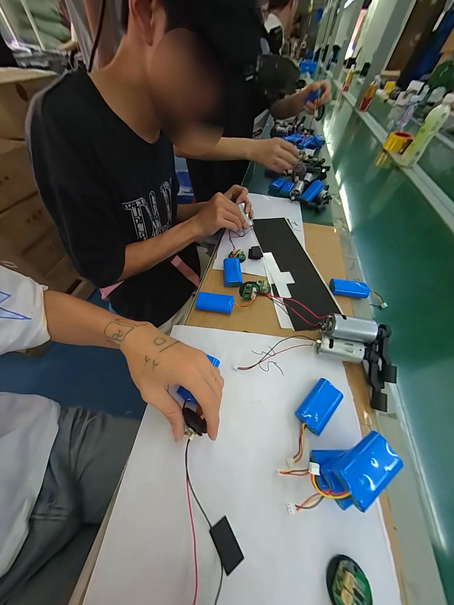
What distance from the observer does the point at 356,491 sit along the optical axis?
0.596ft

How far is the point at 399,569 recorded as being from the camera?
0.193m

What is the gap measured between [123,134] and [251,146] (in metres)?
0.432

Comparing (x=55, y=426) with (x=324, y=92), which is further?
(x=324, y=92)

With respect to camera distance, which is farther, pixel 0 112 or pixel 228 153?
pixel 0 112

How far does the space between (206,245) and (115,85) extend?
29.90 inches

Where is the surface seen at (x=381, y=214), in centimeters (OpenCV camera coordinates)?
(91.1, -51.9, 115.8)

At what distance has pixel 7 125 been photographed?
755 mm

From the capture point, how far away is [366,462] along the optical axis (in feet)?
0.641

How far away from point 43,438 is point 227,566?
35.7 cm

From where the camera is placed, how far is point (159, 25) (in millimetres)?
261

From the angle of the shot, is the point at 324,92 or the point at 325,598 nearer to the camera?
the point at 325,598

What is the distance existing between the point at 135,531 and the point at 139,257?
0.426 meters

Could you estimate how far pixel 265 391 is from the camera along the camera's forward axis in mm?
285

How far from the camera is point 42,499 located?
12.08 inches

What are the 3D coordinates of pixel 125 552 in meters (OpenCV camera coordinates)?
(-0.100, 0.247, 0.194)

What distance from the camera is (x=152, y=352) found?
22.6 cm

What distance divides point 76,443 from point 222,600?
0.329 metres

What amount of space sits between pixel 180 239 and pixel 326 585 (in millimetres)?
523

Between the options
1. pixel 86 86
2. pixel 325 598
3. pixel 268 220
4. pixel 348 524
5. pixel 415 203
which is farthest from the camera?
pixel 415 203

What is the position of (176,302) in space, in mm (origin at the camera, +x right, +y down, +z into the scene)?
(-146, 1, 568)

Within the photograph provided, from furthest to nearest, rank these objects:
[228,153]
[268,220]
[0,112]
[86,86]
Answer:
1. [0,112]
2. [228,153]
3. [268,220]
4. [86,86]

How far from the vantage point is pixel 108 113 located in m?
0.315
